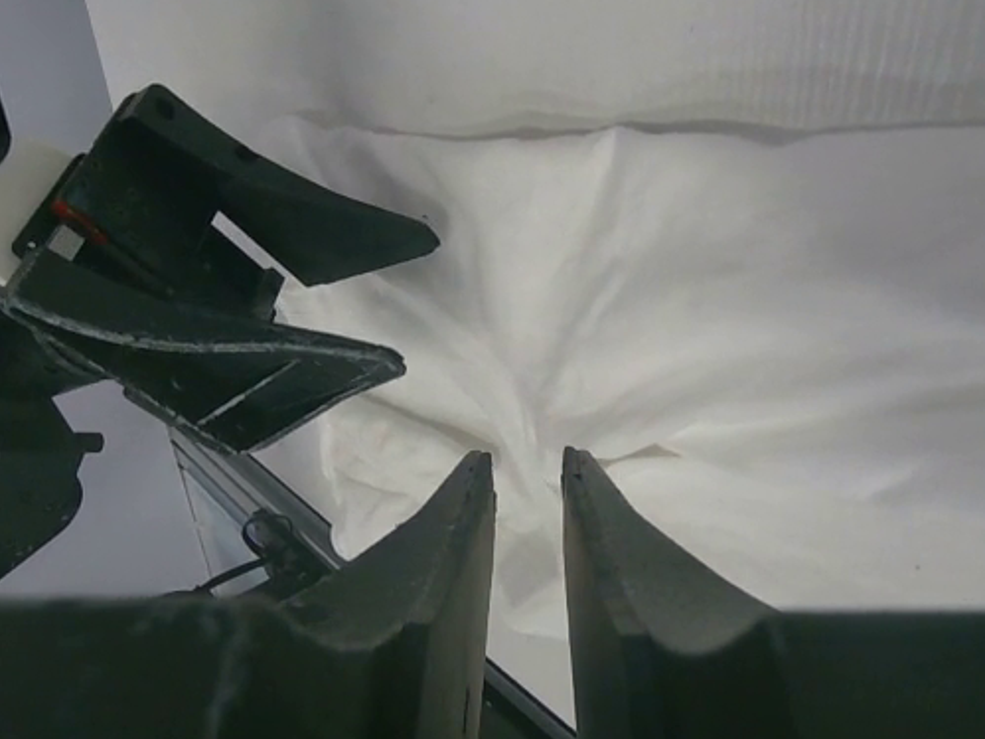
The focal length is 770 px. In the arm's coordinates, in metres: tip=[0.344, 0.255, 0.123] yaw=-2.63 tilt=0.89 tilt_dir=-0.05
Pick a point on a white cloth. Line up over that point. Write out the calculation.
White cloth: at (859, 358)
Spot straight below the gripper: (799, 324)
Gap right in the picture: about 0.018 m
Gap up in the picture: about -0.004 m
Picture right, in the arm's axes = (cos(yaw), sin(yaw)) = (cos(-2.63), sin(-2.63)) = (-0.872, -0.490)
Picture up, in the arm's axes = (-sin(yaw), cos(yaw)) = (0.490, -0.872)
Move = gap right * picture right + gap up * picture up = 0.018 * (-0.872, -0.490) + (-0.004) * (0.490, -0.872) = (-0.018, -0.005) m
Target = tip + move = (0.344, 0.255) + (-0.018, -0.005) = (0.326, 0.250) m
Distance to move = sqrt((-0.018)^2 + (-0.005)^2) = 0.019 m
Already lined up (within 0.02 m)? 0.019 < 0.02, so yes
